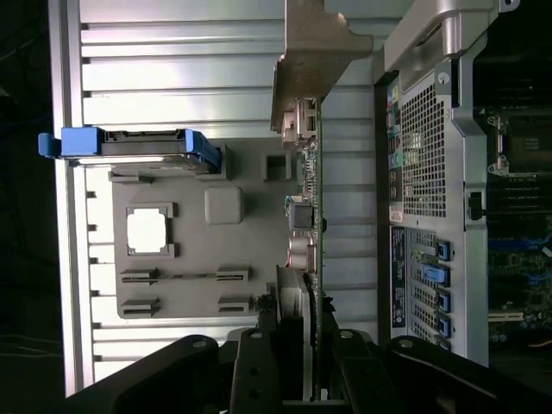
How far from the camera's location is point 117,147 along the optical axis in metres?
0.251

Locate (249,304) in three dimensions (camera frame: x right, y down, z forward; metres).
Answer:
(-0.029, 0.106, 0.385)

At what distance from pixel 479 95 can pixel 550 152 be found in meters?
0.106

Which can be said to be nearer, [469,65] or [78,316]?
[469,65]

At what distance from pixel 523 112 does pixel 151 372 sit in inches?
18.28

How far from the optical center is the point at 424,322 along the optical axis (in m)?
0.353

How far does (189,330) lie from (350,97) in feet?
1.121

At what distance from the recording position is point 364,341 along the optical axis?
0.352 feet

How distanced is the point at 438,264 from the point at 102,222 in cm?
37.1

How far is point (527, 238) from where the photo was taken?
1.285ft

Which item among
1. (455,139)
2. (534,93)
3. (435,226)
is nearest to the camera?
(455,139)

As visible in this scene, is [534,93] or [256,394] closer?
[256,394]

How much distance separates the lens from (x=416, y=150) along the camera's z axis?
31.9cm

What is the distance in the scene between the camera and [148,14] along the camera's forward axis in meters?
0.402

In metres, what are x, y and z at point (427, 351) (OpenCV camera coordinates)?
(0.044, 0.041, 0.098)

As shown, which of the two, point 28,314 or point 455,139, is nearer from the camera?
point 455,139

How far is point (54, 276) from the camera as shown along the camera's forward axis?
128.5 centimetres

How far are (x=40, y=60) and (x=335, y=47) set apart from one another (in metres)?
1.561

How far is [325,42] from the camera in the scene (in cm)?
9.7

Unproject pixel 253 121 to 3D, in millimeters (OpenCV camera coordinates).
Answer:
(-26, -107, 405)

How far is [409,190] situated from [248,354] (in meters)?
0.287

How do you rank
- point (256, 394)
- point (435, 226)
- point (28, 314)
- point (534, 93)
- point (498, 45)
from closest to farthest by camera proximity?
point (256, 394), point (435, 226), point (498, 45), point (534, 93), point (28, 314)

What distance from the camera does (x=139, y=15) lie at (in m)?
0.403
